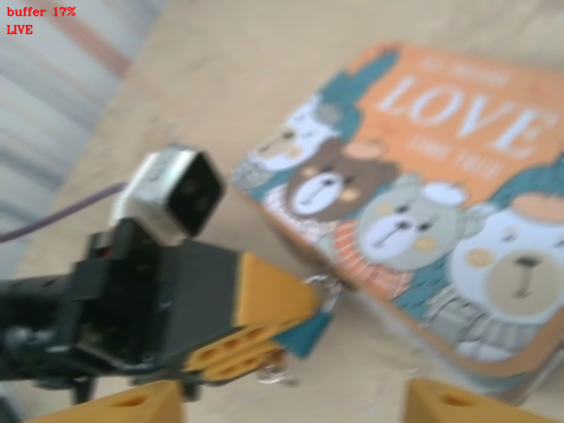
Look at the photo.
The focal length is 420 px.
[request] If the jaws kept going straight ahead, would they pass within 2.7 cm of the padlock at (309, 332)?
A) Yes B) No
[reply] B) No
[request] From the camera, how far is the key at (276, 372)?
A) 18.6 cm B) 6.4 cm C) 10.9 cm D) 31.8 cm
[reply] A) 18.6 cm
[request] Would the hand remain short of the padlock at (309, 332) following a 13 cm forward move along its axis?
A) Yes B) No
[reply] B) No
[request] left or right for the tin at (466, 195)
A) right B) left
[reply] A) right
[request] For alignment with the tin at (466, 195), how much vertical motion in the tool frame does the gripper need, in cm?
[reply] 1.4 cm up.
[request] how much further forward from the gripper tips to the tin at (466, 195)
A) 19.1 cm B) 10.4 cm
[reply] B) 10.4 cm
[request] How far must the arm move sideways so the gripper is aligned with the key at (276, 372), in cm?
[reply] 0.9 cm left.
